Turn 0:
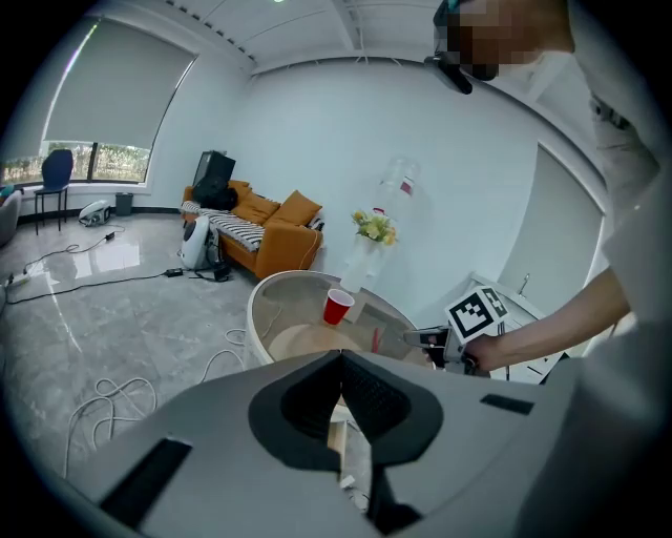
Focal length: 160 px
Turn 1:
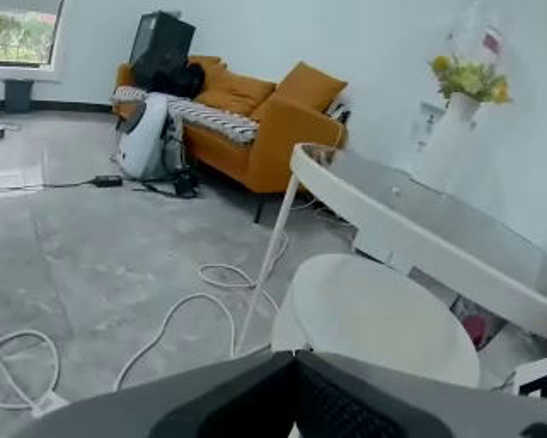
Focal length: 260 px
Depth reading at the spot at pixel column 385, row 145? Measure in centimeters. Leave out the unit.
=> 130.8
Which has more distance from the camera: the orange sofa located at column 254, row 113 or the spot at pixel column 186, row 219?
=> orange sofa located at column 254, row 113
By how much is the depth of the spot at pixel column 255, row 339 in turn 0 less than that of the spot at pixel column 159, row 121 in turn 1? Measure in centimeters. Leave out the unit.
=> 83.3
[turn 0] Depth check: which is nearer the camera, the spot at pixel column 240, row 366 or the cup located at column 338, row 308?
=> cup located at column 338, row 308
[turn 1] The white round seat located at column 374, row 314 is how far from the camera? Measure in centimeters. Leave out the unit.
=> 52.9
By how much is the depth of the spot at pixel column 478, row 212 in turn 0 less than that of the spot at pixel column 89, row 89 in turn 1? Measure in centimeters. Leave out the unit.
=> 117.5
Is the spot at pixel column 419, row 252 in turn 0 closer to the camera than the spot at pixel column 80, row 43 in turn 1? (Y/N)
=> Y
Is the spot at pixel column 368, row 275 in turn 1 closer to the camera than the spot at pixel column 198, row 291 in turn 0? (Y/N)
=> Y
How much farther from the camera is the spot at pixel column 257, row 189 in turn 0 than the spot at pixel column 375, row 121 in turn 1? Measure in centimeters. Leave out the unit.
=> 41.2
